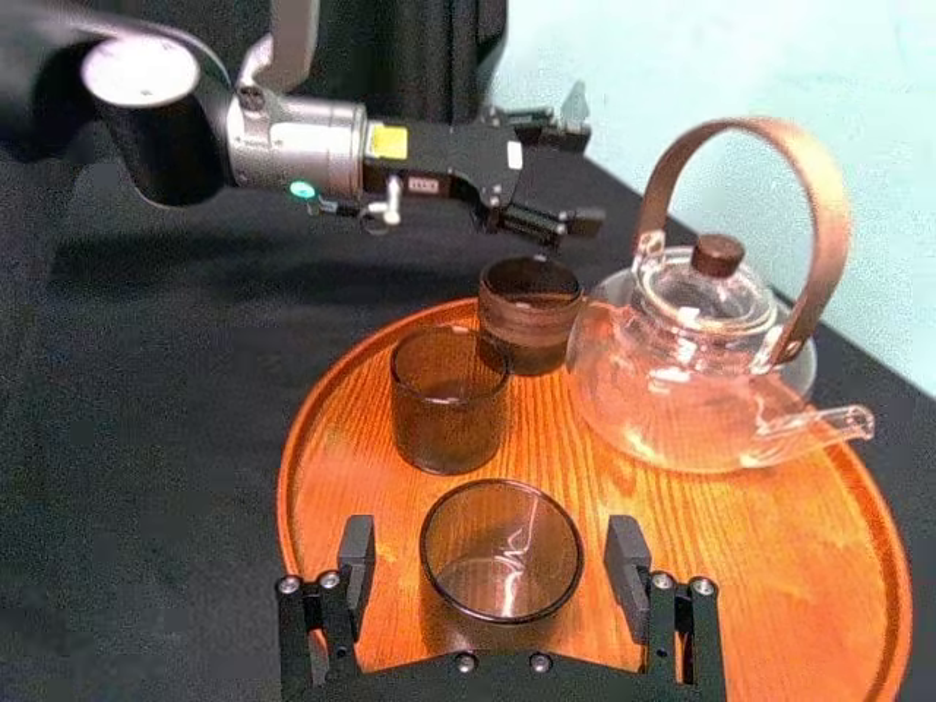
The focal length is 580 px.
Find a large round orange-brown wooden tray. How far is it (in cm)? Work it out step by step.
Pixel: (797, 541)
Opposite edges: (281, 473), (893, 522)
Size in the image = sqrt((893 - 281)^2 + (522 - 473)^2) = 614 px
Real size ≈ 32.7 cm
Distance = focal length * real size / size in the image = 580 * 32.7 / 614 = 30.9 cm
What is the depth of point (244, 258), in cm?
51.5
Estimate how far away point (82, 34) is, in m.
0.318
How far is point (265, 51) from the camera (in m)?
0.295
